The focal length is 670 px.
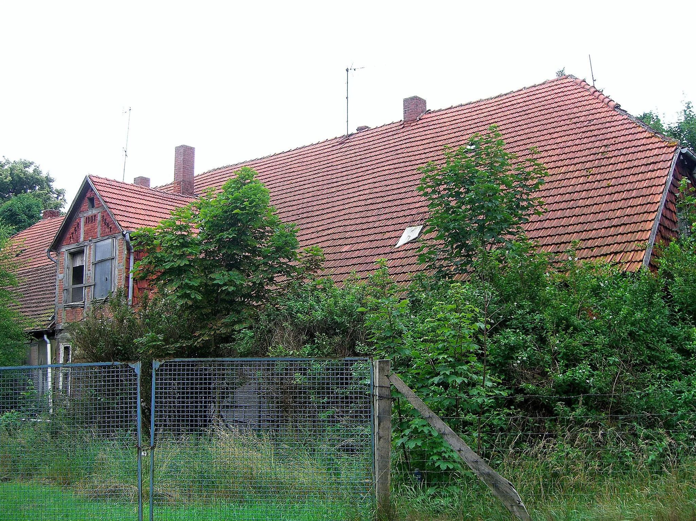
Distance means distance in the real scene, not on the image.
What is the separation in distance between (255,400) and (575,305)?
4425mm

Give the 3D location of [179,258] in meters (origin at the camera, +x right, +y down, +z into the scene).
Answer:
(-2.80, -0.04, 11.09)

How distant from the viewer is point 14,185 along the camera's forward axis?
40.2m

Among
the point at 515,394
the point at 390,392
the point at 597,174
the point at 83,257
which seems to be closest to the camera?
the point at 390,392

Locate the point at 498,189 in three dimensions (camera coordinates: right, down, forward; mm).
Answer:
(2384, -1115, 10586)

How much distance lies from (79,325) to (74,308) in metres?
5.99

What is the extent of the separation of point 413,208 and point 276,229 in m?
4.77

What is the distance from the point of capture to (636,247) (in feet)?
37.2

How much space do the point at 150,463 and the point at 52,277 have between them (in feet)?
57.0

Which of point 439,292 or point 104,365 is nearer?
point 104,365

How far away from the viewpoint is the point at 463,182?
35.6ft

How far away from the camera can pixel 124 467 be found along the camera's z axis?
697cm

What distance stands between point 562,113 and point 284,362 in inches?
449

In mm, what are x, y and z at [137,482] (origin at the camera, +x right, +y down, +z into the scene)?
(-2103, 2215, 6695)

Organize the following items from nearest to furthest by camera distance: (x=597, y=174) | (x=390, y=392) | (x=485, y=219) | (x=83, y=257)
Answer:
(x=390, y=392) < (x=485, y=219) < (x=597, y=174) < (x=83, y=257)

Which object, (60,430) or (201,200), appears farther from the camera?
(201,200)

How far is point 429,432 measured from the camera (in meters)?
6.52

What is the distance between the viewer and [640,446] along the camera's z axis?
7.06 m

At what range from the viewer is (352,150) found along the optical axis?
20.2 metres

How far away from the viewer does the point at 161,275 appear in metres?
11.3

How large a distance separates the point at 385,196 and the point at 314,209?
7.22ft

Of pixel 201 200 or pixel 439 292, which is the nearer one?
pixel 439 292

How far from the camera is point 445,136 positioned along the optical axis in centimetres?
1778
